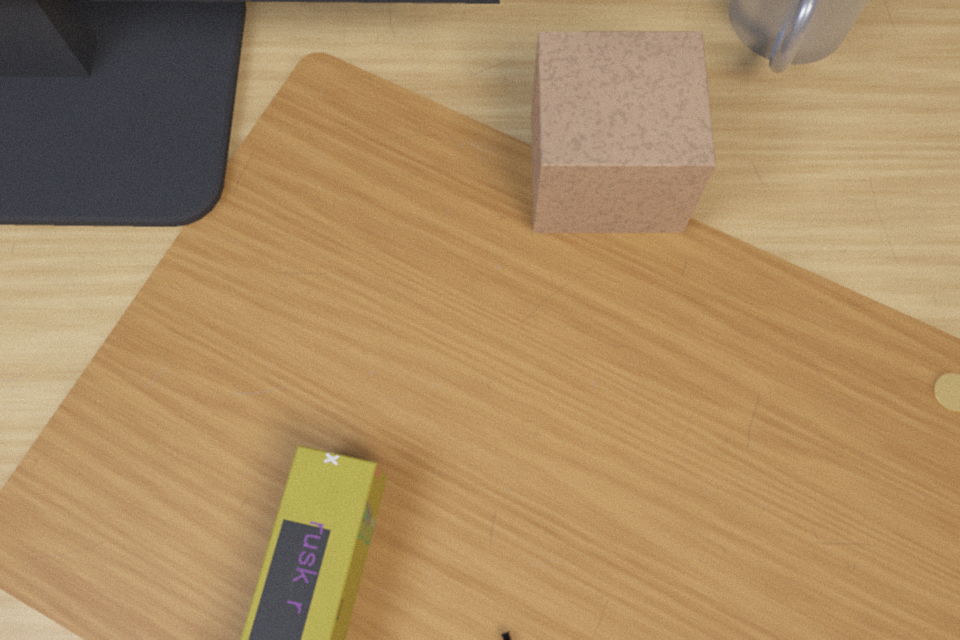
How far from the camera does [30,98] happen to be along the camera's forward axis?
50.6 centimetres

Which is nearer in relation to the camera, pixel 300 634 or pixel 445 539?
pixel 300 634

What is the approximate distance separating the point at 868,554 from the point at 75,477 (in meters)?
0.393

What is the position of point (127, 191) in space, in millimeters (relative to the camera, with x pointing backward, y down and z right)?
(-486, -71, -193)

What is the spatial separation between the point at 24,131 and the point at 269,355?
0.195 metres

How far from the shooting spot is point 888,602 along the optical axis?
1.384 ft

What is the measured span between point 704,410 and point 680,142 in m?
0.136

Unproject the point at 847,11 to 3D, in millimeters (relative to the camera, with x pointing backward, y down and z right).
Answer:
(-484, -169, 201)

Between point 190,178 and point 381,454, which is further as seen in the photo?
point 190,178

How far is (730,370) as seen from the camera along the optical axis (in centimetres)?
46.0

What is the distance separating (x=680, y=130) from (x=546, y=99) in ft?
0.215

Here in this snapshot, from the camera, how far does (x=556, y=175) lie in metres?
0.425

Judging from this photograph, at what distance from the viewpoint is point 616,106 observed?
426 millimetres

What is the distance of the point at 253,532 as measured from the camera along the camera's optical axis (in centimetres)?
43.5

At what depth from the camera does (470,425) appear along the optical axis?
1.482 feet

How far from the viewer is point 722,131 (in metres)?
0.511

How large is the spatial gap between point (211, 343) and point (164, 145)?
0.119 m

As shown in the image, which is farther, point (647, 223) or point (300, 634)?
point (647, 223)

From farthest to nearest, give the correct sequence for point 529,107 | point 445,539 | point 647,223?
point 529,107
point 647,223
point 445,539

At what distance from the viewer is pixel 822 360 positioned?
0.462m

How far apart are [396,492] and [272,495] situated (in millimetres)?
62

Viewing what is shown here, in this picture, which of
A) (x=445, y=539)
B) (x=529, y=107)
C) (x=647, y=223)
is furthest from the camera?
(x=529, y=107)

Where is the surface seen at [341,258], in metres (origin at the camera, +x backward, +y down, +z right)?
(-0.483, -0.034, -0.075)
